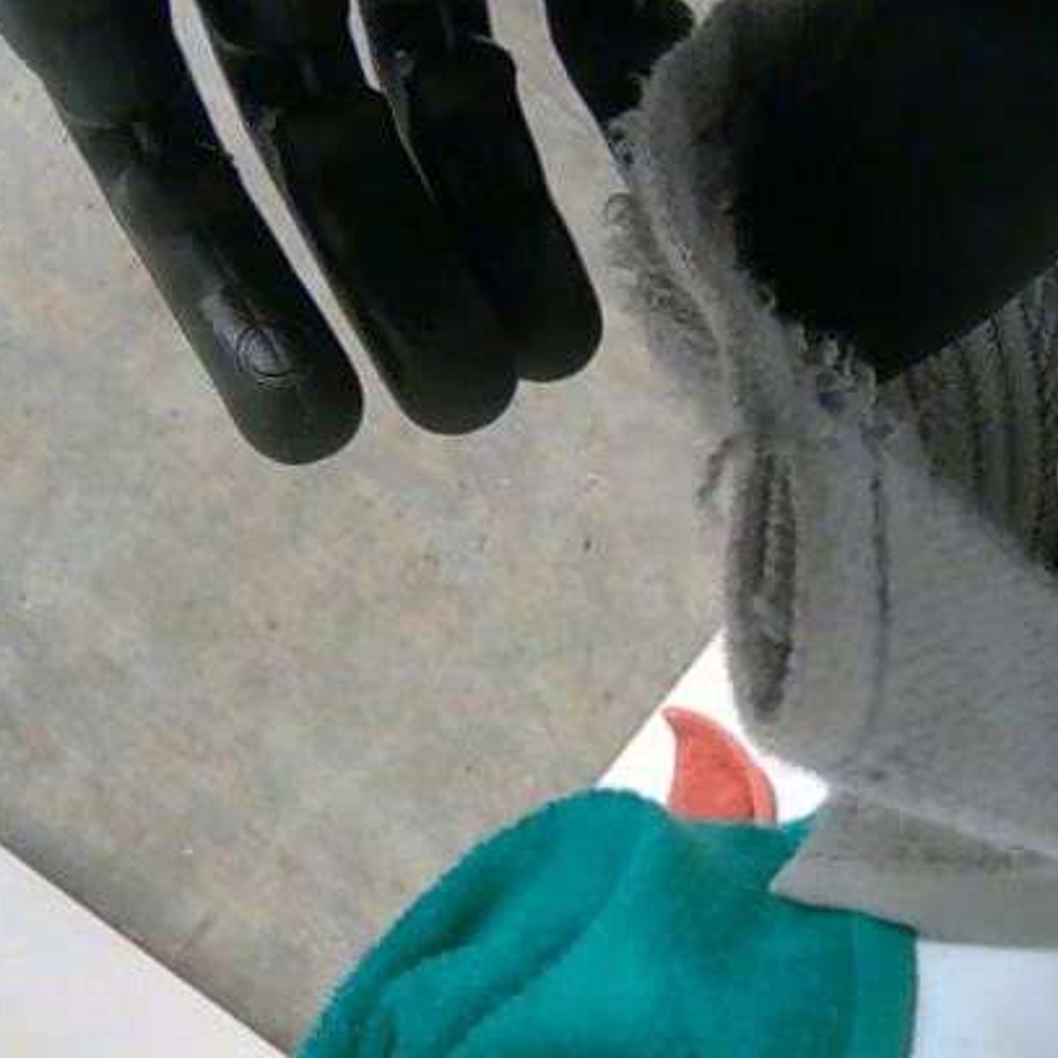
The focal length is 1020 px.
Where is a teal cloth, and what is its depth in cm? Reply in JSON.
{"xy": [609, 929], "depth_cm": 27.5}
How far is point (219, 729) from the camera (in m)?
0.62
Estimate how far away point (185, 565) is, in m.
0.62
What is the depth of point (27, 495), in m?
0.61
